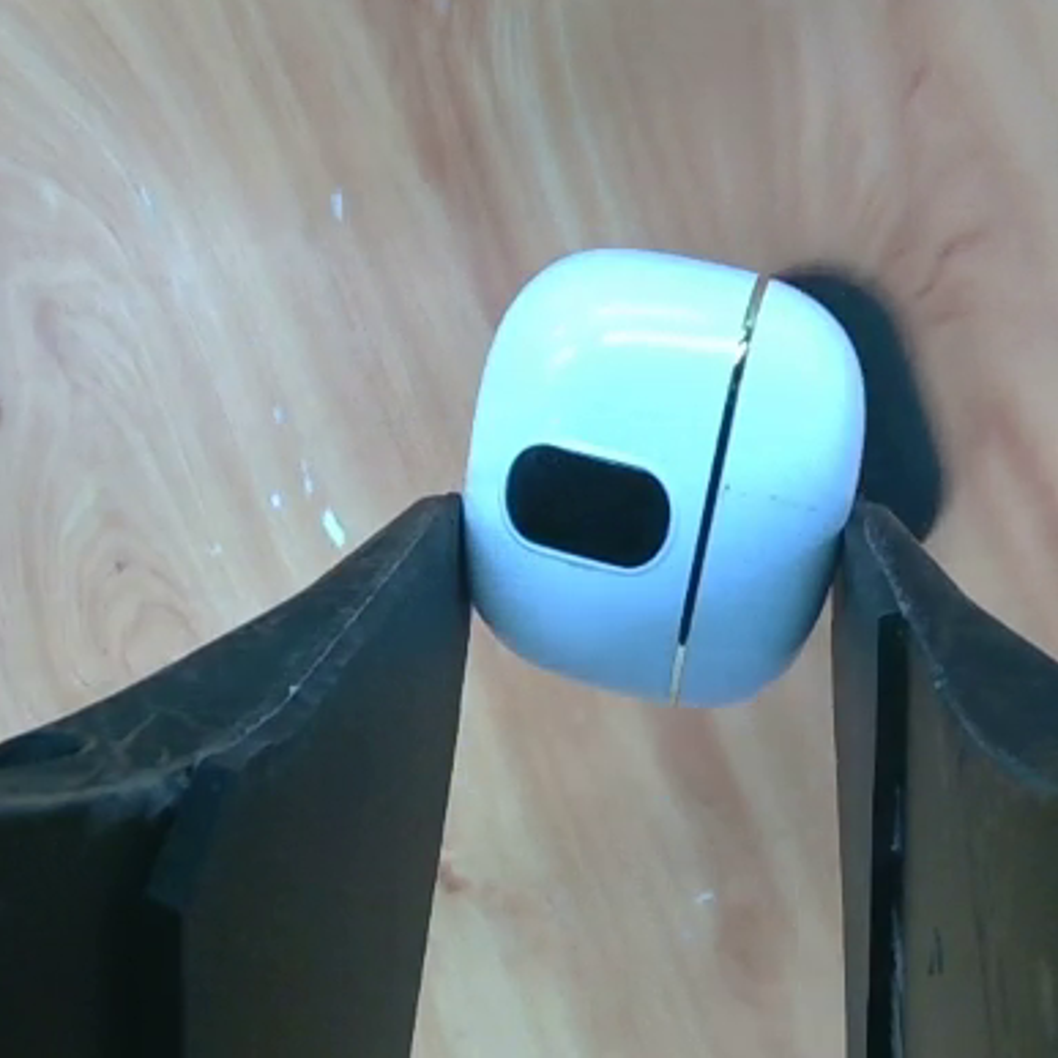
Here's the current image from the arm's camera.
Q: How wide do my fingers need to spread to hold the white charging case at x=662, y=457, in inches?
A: 1.6
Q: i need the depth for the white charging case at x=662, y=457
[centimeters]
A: 12.4
